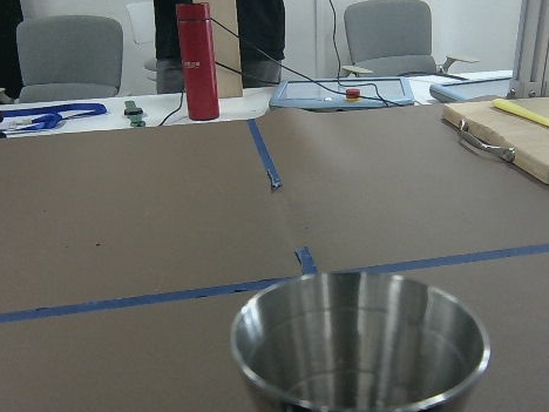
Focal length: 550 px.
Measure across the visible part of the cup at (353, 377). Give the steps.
Real span ≈ 7.2 cm
Opposite edges: (243, 377), (479, 377)
Apparent span = 479 - 243 = 236 px
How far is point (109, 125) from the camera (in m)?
1.10
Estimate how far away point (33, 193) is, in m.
0.50
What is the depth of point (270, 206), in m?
0.46
